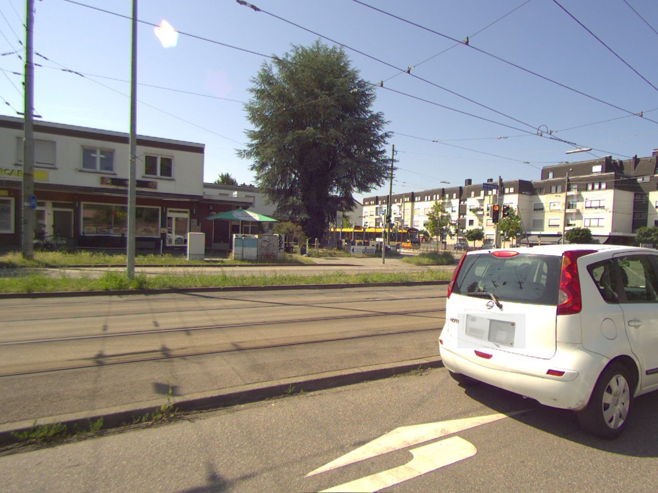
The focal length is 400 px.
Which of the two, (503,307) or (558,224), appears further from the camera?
(558,224)

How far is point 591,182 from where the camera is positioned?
62747mm

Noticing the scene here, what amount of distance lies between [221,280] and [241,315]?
386cm

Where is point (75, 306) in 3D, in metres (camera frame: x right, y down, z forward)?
(-4.81, 1.10, 7.88)

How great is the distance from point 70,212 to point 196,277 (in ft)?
65.7

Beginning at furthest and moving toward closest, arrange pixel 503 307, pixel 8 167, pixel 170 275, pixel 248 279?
pixel 8 167, pixel 248 279, pixel 170 275, pixel 503 307

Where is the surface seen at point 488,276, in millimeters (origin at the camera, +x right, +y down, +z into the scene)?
(1731, 317, 4326)

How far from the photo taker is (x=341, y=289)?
11534 millimetres

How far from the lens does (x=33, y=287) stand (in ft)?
29.2

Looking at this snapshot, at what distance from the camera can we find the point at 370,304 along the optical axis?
903cm

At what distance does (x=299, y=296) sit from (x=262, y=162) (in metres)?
31.2

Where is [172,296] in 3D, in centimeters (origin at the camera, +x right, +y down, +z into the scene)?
(-350, 109, 922)

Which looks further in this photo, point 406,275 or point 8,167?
point 8,167

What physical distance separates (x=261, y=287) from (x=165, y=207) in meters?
20.0

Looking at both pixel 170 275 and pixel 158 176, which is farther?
pixel 158 176

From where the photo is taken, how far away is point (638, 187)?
61809 millimetres

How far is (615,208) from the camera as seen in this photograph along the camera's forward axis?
61.0m

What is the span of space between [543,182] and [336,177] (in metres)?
49.8

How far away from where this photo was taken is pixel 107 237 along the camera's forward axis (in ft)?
86.9

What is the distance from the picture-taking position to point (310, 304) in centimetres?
876

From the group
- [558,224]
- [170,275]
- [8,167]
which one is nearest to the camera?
[170,275]

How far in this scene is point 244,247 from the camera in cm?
2259

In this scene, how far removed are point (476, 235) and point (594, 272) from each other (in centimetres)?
7555
